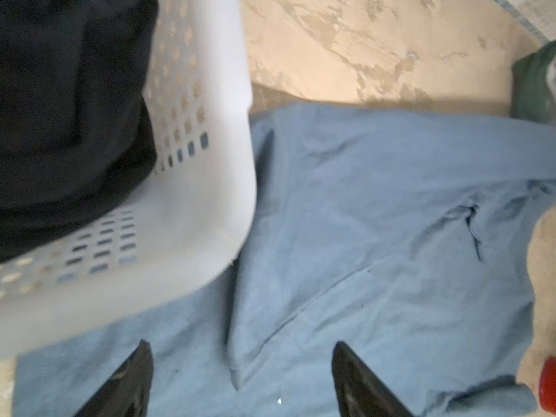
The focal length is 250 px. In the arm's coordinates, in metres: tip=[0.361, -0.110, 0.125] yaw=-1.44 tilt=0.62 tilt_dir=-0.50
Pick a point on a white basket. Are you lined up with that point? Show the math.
White basket: pixel (161, 266)
Going straight down, the gripper lands at: (187, 285)
Offset right in the image ≈ -0.028 m
Offset up in the image ≈ 0.033 m
Image right, in the arm's axes = (cos(yaw), sin(yaw)) = (cos(-1.44), sin(-1.44)) = (0.130, -0.991)
Image up, in the arm's axes = (-sin(yaw), cos(yaw)) = (0.991, 0.130)
Move = offset right × image right + offset up × image up = -0.028 × (0.130, -0.991) + 0.033 × (0.991, 0.130) = (0.029, 0.032) m
New position = tip + move = (0.361, -0.110) + (0.029, 0.032) = (0.390, -0.078) m
Length of the move = √(0.029² + 0.032²) = 0.043 m
Lined up (within 0.02 m)? 0.043 ≥ 0.02, so no
